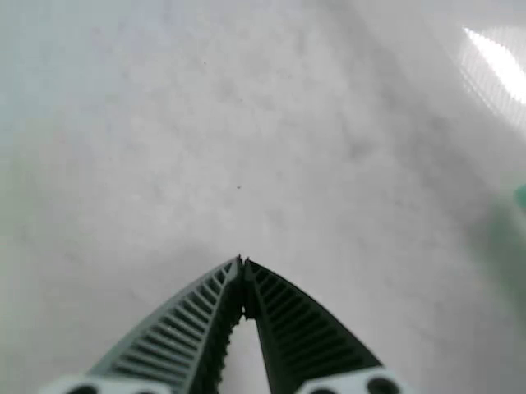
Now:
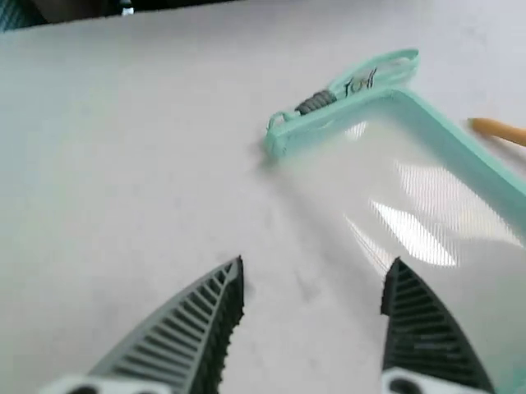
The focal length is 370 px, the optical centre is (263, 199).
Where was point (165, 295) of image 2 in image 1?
[140, 140]
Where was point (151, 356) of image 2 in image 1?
on the gripper
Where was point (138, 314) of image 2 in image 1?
[104, 165]
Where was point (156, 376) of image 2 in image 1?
on the gripper
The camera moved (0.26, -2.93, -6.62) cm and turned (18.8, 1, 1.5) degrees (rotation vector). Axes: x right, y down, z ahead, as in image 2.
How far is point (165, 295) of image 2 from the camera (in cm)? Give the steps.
Same point in image 1: (140, 140)
Lens distortion: small
Without the rotation = (140, 140) rotated by (-18.8, -1, -1.5) degrees = (132, 266)
Disparity in x = 132 - 165 = -33 px
Pixels from centre = 132 - 263 = -131 px
Depth = (focal length * move right - pixels from centre * move ahead) / disparity = (370 * 0.26 - (-131) * (-6.62)) / (-33) = (96.2 - 867.22) / (-33) = -771.02 / (-33) = 23.4 cm
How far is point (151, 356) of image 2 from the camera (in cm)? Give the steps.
Same point in image 1: it moves with the camera, so can't triangulate
Estimated depth: about 8.7 cm
